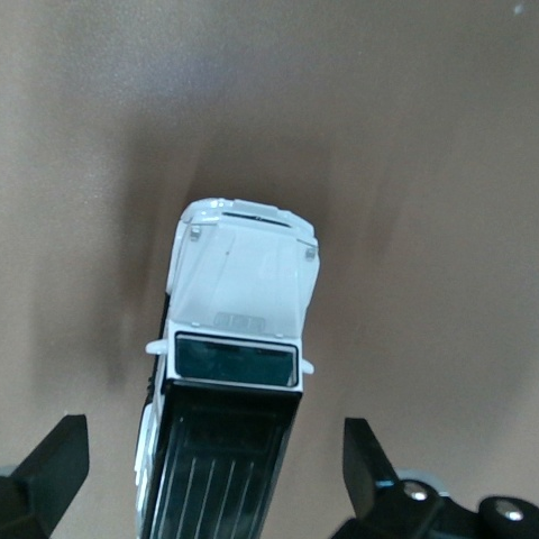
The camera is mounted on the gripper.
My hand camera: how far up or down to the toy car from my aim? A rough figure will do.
up by 3 cm

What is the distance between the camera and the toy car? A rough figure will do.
13 cm

